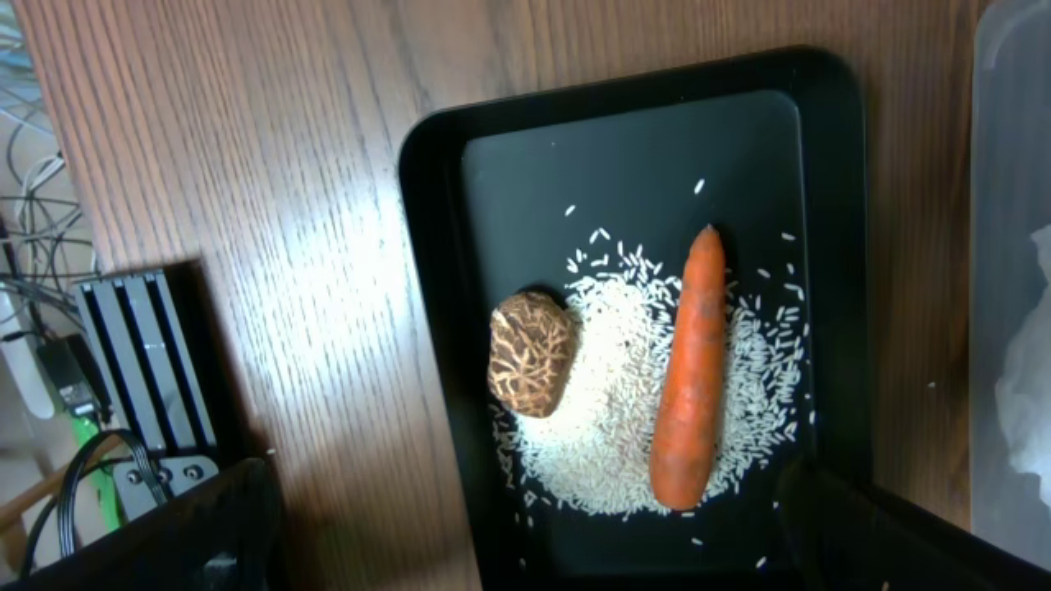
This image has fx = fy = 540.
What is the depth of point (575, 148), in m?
0.252
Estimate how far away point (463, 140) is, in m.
0.255
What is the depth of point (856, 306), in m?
0.221
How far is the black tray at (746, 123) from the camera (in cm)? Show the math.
Real size: about 18.9 cm
Edge pixels: (443, 378), (865, 304)
Size in the image = sqrt((865 - 443)^2 + (378 - 304)^2) = 428 px
Distance from the camera = focal length * real size / size in the image = 540 * 18.9 / 428 = 23.8 cm
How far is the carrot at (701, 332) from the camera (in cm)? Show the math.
Real size: about 13.3 cm
Edge pixels: (673, 507), (718, 235)
Size in the image = sqrt((718 - 673)^2 + (507 - 235)^2) = 276 px
Distance from the camera = focal length * real size / size in the image = 540 * 13.3 / 276 = 26.0 cm
